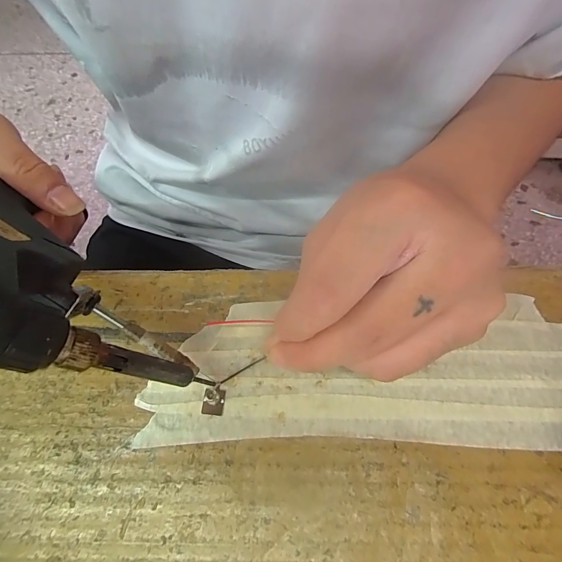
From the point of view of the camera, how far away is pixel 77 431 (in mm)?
155

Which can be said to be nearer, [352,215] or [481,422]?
[352,215]

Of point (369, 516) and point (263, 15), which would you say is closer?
point (369, 516)

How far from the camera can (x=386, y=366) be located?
13.6 cm

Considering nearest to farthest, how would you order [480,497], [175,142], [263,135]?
1. [480,497]
2. [263,135]
3. [175,142]

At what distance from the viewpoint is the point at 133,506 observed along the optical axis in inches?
5.61

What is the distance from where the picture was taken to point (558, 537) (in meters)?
0.135

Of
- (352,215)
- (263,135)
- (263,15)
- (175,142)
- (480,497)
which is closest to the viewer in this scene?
(352,215)

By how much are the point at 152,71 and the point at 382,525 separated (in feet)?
0.901

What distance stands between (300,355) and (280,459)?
0.149ft

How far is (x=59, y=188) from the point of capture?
6.89 inches

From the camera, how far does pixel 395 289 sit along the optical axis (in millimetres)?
122

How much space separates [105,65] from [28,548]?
25.3cm

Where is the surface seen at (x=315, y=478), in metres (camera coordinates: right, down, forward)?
(0.014, 0.080, 0.145)

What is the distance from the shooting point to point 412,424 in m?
0.154

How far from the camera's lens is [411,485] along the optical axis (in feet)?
0.471

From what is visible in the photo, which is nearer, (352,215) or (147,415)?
(352,215)

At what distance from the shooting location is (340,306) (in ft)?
0.384

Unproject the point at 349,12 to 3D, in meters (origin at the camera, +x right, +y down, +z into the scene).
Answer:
(0.033, -0.129, 0.170)

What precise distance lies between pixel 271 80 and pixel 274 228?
148 millimetres

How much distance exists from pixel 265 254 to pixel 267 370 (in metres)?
0.208

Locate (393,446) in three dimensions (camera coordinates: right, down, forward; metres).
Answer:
(0.047, 0.070, 0.150)

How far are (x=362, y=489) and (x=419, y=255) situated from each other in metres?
0.096
